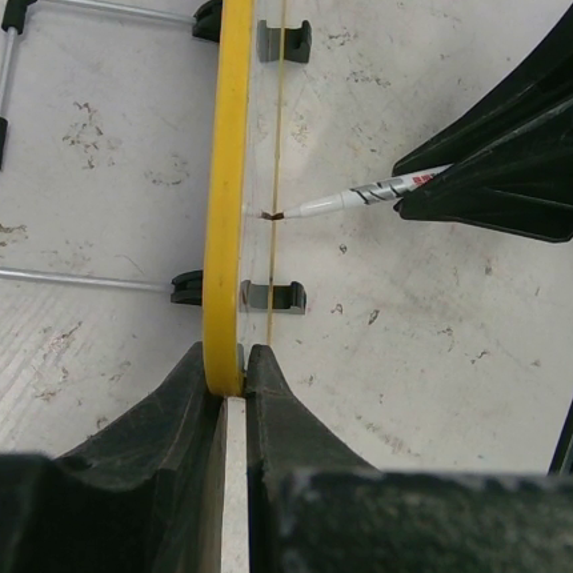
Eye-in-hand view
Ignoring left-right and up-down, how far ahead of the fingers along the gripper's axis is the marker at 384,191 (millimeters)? 128 mm
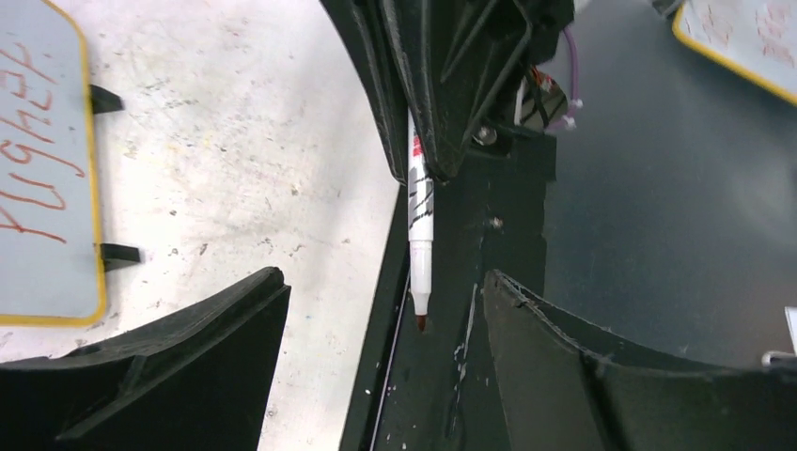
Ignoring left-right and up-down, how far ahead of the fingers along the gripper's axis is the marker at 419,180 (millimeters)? 34 mm
